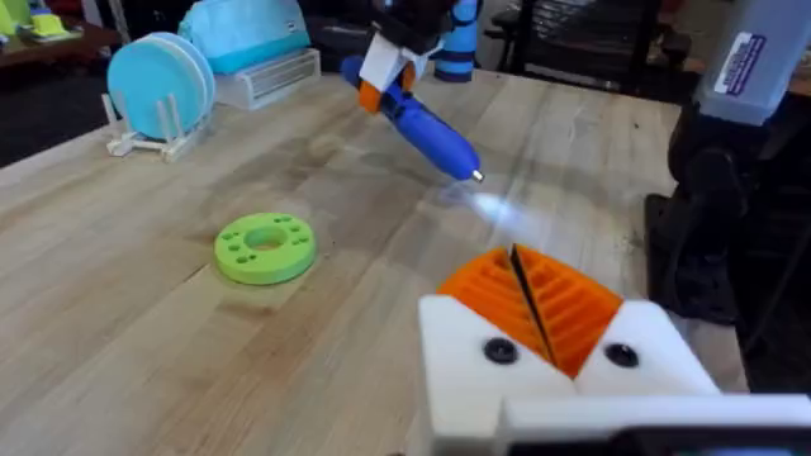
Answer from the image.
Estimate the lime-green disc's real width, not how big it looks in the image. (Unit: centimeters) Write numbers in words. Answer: Nine centimetres
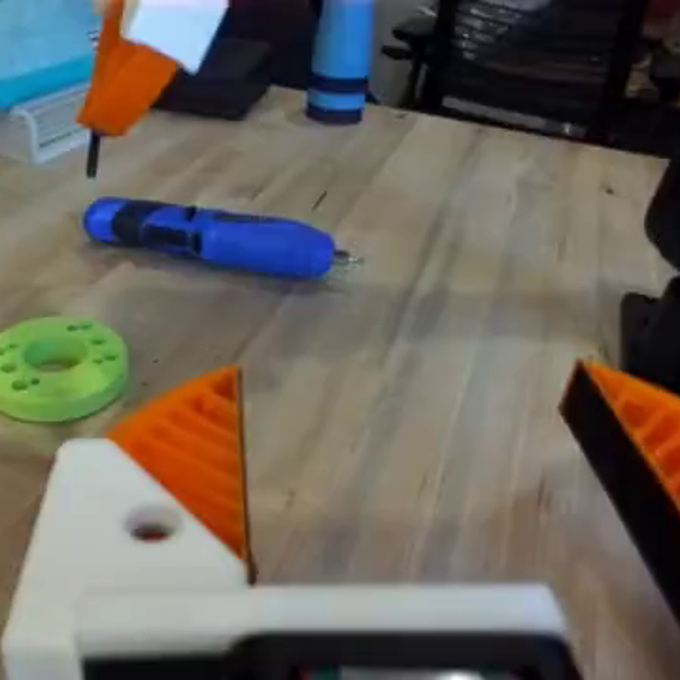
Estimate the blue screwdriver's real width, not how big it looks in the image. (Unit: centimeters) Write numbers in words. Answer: Four centimetres
